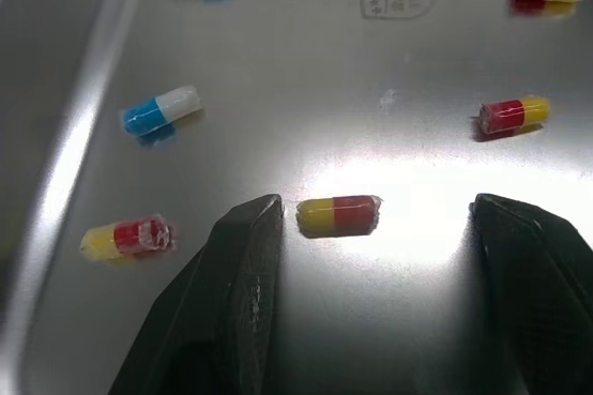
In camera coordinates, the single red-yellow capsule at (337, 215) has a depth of 10 centimetres.
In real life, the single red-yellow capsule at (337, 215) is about 2 centimetres long.
